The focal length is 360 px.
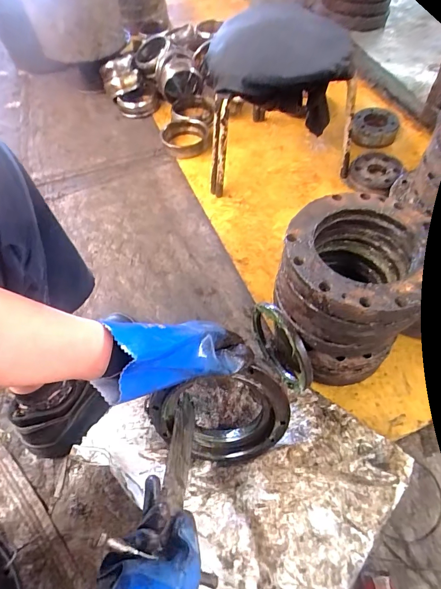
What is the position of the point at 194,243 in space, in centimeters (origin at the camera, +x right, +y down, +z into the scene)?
(-5.7, -11.3, 79.6)

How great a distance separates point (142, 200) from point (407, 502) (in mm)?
798

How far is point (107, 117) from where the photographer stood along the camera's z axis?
1121 mm

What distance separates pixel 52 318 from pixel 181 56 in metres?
0.93

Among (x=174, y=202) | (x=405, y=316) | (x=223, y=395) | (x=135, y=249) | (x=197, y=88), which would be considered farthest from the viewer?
(x=197, y=88)

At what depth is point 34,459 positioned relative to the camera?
58.5 cm

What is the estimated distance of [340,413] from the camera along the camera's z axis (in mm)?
574

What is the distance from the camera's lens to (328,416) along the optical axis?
571mm

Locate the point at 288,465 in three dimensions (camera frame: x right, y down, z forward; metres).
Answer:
(0.102, 0.256, 0.538)

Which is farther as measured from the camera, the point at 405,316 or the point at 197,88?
the point at 197,88

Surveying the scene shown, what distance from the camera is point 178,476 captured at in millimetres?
460

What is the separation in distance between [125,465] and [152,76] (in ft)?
3.37

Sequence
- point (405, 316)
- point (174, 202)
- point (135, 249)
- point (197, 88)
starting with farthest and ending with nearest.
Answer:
point (197, 88) > point (174, 202) > point (135, 249) > point (405, 316)

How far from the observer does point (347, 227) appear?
52.0cm

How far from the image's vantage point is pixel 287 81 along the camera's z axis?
2.200ft

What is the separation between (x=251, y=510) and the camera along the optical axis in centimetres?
51.0

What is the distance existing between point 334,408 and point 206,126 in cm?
80.1

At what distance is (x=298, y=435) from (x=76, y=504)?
357 millimetres

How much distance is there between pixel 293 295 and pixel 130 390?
0.784 ft

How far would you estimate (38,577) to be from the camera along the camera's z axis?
49.7 centimetres

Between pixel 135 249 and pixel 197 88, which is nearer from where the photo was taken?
pixel 135 249

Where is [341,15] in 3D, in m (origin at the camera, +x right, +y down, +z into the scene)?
(0.390, -0.898, 1.153)

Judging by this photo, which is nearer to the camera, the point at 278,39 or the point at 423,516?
the point at 423,516
